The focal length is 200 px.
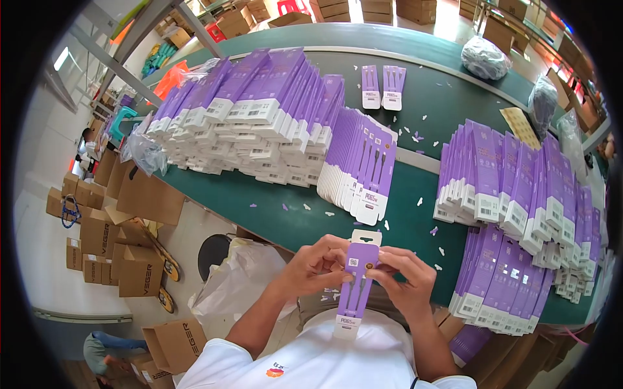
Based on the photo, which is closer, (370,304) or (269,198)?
(269,198)

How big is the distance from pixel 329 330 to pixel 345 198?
0.29 metres

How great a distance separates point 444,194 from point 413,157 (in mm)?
132

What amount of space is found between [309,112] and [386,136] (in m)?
0.21

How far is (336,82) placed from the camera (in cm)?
40.3

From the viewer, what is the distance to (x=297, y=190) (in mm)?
490

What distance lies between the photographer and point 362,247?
302 millimetres

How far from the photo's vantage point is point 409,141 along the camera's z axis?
0.47 meters

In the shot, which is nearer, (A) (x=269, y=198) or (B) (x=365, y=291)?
(B) (x=365, y=291)

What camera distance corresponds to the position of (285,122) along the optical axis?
32.5 centimetres

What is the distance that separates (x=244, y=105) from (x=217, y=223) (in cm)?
137.6

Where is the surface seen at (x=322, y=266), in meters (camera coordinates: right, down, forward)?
(0.006, 0.116, 0.359)

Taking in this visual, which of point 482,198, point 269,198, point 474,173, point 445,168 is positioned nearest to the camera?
point 482,198

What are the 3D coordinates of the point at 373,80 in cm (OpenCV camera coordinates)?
(17.2, -38.9, 52.2)

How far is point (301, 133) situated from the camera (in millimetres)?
358

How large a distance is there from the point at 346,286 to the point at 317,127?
0.31 m

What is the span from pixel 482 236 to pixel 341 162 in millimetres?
357

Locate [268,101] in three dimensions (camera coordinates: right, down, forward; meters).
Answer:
(-0.084, -0.172, 0.295)

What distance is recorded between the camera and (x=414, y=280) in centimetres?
25.7

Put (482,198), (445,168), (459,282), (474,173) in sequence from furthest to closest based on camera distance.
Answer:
(445,168) > (459,282) > (474,173) > (482,198)

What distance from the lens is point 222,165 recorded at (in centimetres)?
54.2

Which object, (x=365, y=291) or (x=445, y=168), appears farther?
(x=445, y=168)

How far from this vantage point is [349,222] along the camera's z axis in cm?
44.8
